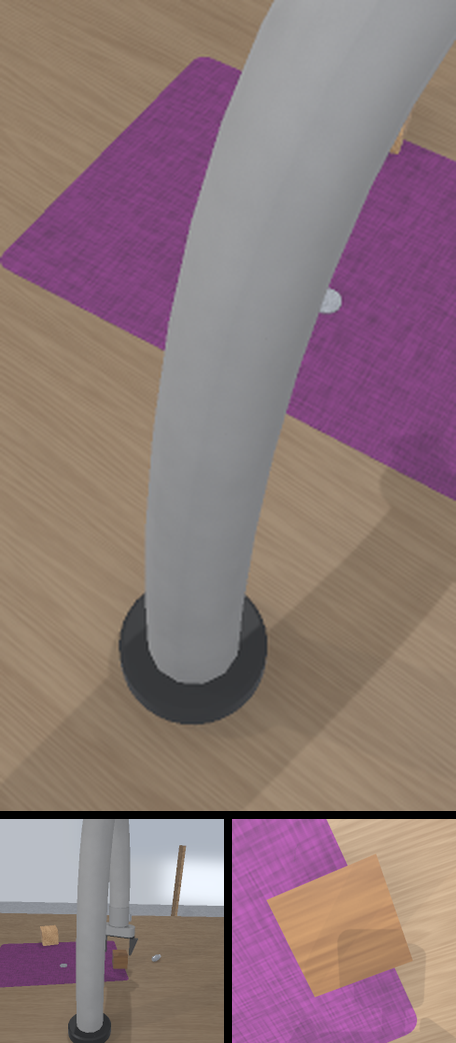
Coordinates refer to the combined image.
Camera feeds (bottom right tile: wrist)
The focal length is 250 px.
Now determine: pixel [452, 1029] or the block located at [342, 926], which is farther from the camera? Pixel [452, 1029]
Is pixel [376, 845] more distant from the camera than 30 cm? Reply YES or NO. NO
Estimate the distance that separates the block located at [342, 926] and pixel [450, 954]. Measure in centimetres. About 8.3 cm
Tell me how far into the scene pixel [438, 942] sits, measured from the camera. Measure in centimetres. About 14.7 cm
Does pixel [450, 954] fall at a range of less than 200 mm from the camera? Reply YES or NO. YES
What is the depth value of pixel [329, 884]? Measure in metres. About 0.096 m
